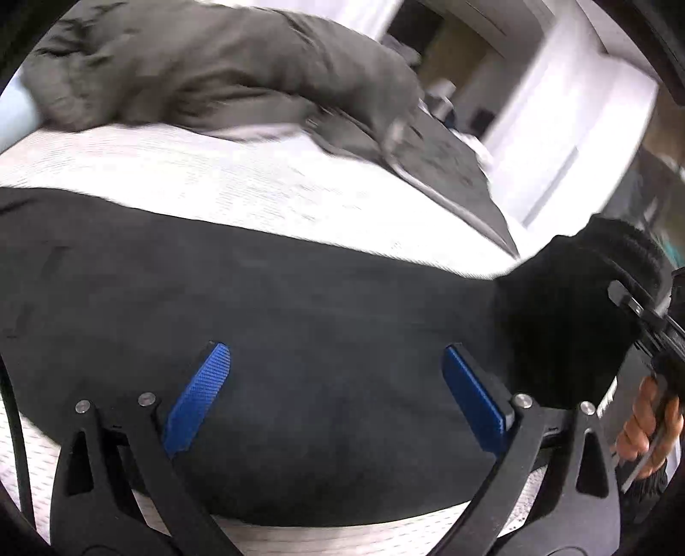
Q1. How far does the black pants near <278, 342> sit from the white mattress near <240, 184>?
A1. about 28.1 cm

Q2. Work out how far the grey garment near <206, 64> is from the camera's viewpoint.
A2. about 36.7 cm

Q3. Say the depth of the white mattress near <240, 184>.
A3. about 36.8 cm

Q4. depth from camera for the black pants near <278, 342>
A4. about 18.2 cm

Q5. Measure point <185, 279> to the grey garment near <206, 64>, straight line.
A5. about 48.9 cm

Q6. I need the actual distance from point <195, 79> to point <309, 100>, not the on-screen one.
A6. about 35.4 cm

